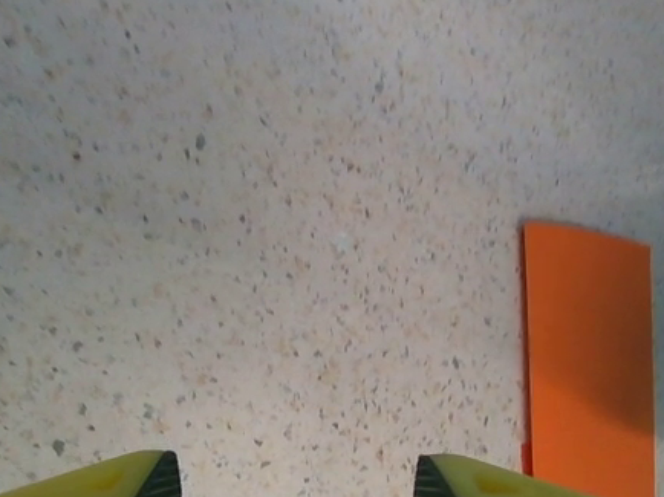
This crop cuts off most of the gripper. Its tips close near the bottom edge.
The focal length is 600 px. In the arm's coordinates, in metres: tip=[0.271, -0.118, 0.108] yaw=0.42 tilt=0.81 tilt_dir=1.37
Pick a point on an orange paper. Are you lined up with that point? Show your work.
Orange paper: pixel (586, 279)
Where the gripper would land if lowered vertically: (124, 419)
Offset right in the picture ≈ 0.226 m
Offset up in the picture ≈ 0.058 m
Picture right, in the arm's axes = (cos(yaw), sin(yaw)) = (cos(0.42), sin(0.42)) = (0.913, 0.408)
Picture up, in the arm's axes = (-sin(yaw), cos(yaw)) = (-0.408, 0.913)
Move = offset right × picture right + offset up × picture up = 0.226 × (0.913, 0.408) + 0.058 × (-0.408, 0.913) = (0.183, 0.145) m
New position = tip + move = (0.271, -0.118) + (0.183, 0.145) = (0.454, 0.027) m
Distance to move = √(0.183² + 0.145²) = 0.233 m
Lined up (within 0.02 m)? 0.233 ≥ 0.02, so no
